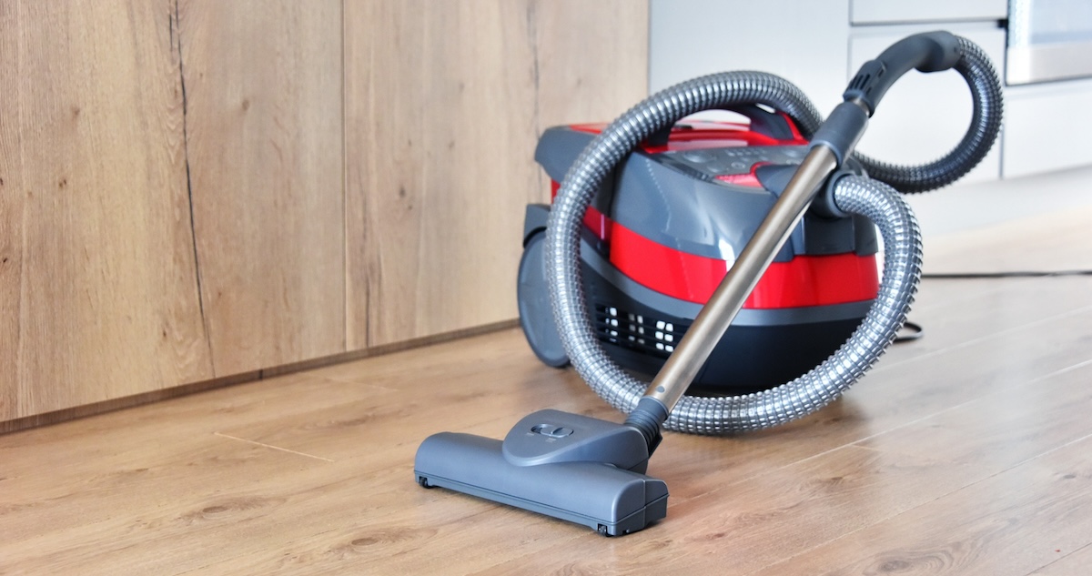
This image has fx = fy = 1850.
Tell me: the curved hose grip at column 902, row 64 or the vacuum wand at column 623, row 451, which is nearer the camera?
The vacuum wand
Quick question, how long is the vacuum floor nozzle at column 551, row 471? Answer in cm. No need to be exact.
25 centimetres
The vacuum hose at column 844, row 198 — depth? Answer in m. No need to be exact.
2.10 metres
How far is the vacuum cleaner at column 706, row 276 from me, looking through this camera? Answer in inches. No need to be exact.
85 inches
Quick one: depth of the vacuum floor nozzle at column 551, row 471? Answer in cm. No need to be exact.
184 centimetres
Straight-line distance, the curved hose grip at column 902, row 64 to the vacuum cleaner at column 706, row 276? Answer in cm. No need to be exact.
36 centimetres
